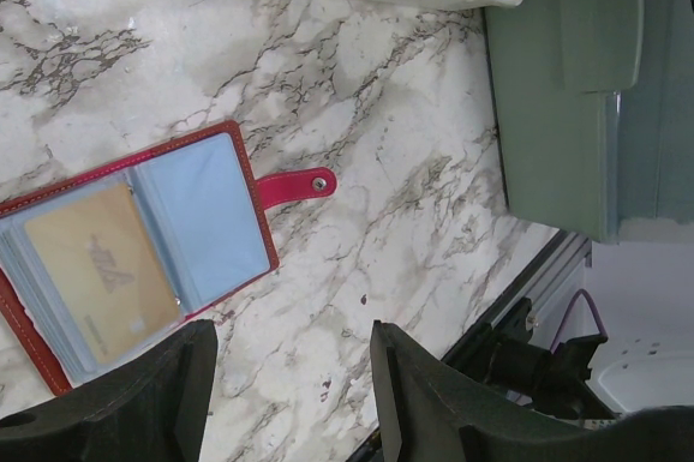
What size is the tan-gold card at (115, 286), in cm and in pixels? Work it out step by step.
Real span ≈ 8.5 cm
Opposite edges: (73, 202), (143, 341)
Apparent span = sqrt((143 - 73)^2 + (341 - 202)^2) = 156 px
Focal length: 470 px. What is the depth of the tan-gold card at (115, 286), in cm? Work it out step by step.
Depth = focal length * real span / apparent span = 470 * 8.5 / 156 = 25.6 cm
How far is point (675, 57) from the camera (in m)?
0.374
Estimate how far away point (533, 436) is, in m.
0.061
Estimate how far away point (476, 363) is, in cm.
56.6
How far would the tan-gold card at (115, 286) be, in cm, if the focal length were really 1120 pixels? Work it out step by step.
Depth = focal length * real span / apparent span = 1120 * 8.5 / 156 = 61.0 cm
